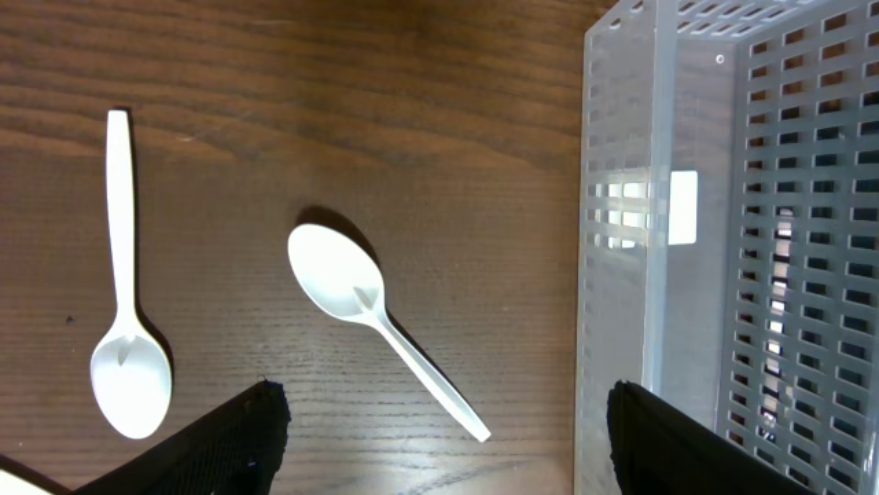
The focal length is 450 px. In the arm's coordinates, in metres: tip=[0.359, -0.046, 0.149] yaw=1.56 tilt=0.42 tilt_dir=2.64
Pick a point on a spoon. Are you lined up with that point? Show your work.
Spoon: pixel (337, 272)
Going straight down, the gripper lands at: (384, 284)
Gap right in the image ≈ -0.025 m
Gap up in the image ≈ 0.008 m
Image right, in the arm's axes = (cos(yaw), sin(yaw)) = (cos(1.56), sin(1.56)) = (0.011, 1.000)
Image up, in the arm's axes = (-sin(yaw), cos(yaw)) = (-1.000, 0.011)
Move = gap right × image right + gap up × image up = -0.025 × (0.011, 1.000) + 0.008 × (-1.000, 0.011) = (-0.008, -0.025) m
New position = tip + move = (0.359, -0.046) + (-0.008, -0.025) = (0.351, -0.071) m
Length of the move = √((-0.008)² + (-0.025)²) = 0.026 m
Lined up (within 0.02 m)? 0.026 ≥ 0.02, so no
